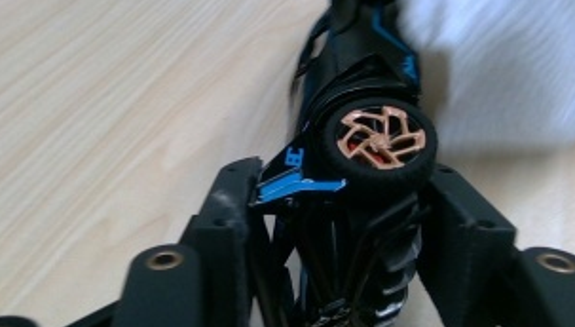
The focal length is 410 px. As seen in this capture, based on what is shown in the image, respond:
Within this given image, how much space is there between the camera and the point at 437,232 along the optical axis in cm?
8.2

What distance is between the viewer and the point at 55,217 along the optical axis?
16.0 centimetres

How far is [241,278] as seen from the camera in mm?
74

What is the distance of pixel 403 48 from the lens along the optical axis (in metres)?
0.098

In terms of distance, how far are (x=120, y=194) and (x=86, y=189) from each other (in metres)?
0.016

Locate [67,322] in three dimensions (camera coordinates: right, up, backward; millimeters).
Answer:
(-68, -49, -128)

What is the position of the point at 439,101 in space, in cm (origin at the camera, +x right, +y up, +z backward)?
(5.1, 2.1, -13.8)

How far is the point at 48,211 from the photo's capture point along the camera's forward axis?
163 mm

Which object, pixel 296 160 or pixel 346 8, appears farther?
pixel 346 8

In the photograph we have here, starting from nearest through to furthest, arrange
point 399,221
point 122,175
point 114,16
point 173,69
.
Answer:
point 399,221 < point 122,175 < point 173,69 < point 114,16

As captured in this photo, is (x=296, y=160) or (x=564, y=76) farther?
(x=564, y=76)

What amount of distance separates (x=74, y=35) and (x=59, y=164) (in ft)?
0.359

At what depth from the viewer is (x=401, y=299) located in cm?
8.4

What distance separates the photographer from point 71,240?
15.2 centimetres

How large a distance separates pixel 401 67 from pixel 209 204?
2.08 inches

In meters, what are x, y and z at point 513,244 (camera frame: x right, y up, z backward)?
(0.039, -0.014, -0.069)

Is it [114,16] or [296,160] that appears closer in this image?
[296,160]

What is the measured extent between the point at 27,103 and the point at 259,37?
12.3 centimetres

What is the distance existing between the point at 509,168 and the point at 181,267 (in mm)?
129

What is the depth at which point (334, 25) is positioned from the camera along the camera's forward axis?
4.13 inches

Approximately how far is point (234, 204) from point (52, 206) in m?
0.118

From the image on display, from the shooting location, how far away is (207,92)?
0.652 ft

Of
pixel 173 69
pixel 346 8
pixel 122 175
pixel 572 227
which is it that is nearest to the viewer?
pixel 346 8
